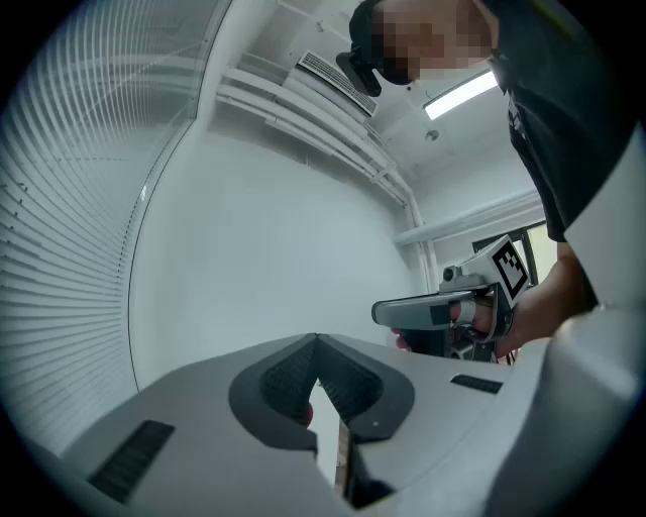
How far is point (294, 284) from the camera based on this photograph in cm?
117.5

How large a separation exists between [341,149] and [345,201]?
616 millimetres

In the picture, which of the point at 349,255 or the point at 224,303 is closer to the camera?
the point at 224,303

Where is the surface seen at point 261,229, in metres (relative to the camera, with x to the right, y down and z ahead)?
(-0.465, -0.220, 1.118)

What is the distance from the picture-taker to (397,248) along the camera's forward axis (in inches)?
95.18

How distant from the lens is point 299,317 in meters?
1.129

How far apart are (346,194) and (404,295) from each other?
5.794 feet

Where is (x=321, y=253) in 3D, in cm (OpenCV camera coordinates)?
(-0.7, -3.9, 140.9)

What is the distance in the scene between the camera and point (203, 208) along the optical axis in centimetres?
87.8

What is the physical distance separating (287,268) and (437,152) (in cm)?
305.2

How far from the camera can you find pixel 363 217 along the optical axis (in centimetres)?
200.3

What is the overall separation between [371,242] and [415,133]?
183.7 cm

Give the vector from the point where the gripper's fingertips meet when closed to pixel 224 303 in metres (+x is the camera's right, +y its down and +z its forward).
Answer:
(-0.624, 0.233, 0.736)

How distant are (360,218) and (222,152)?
170.4 centimetres

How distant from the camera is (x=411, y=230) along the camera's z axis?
7.085 feet

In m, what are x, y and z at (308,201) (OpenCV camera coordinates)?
(-0.139, -0.571, 1.471)

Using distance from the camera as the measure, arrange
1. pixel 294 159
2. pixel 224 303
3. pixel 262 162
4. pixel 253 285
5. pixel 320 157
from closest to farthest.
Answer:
pixel 224 303, pixel 253 285, pixel 262 162, pixel 294 159, pixel 320 157

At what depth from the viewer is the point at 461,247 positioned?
6.127ft

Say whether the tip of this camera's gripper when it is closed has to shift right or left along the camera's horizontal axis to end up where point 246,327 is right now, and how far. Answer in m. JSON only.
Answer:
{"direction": "left", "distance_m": 0.502}

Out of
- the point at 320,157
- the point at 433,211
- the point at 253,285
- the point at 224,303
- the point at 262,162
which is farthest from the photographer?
the point at 433,211

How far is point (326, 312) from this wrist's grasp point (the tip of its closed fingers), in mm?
1250

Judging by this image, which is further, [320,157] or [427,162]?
[427,162]

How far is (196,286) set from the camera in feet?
2.506

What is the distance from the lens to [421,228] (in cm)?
202.9

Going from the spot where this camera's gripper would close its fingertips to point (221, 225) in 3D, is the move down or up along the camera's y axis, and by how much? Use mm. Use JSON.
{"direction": "up", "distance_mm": 281}

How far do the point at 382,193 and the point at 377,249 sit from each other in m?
1.317

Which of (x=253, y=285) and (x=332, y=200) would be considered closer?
(x=253, y=285)
